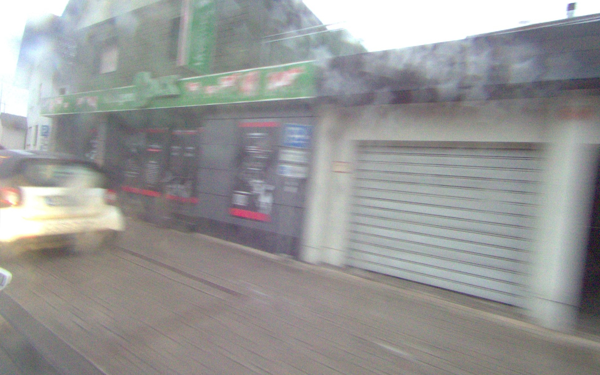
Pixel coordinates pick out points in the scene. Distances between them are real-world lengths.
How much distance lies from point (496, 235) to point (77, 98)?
1235cm

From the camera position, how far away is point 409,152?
219 inches

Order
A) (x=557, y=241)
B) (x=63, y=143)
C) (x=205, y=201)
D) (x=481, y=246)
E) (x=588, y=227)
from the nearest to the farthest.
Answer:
1. (x=557, y=241)
2. (x=481, y=246)
3. (x=205, y=201)
4. (x=588, y=227)
5. (x=63, y=143)

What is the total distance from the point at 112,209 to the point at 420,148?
5.40 m

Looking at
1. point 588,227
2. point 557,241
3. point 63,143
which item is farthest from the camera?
point 63,143

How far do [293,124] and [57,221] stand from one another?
3989mm

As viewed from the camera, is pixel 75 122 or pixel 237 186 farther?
pixel 75 122

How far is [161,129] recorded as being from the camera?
9461 millimetres

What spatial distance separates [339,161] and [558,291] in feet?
12.3

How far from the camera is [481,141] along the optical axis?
4.76 meters

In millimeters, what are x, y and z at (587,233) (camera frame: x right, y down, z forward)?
(8125, 1037, 8759)

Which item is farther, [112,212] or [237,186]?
[237,186]

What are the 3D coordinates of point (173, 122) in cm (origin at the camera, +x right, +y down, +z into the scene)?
(-377, -210, 913)

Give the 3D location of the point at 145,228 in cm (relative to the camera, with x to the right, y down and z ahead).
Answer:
(-373, 76, 739)

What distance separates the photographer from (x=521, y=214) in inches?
184

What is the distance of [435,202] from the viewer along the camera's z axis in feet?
17.3

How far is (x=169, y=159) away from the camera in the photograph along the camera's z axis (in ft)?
30.9

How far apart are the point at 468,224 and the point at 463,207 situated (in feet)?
0.90

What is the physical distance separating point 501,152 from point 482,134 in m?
0.43

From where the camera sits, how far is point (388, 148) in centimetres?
577

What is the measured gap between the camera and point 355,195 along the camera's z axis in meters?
6.06

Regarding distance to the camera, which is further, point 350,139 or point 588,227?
point 588,227

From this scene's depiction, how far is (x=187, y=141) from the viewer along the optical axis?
352 inches
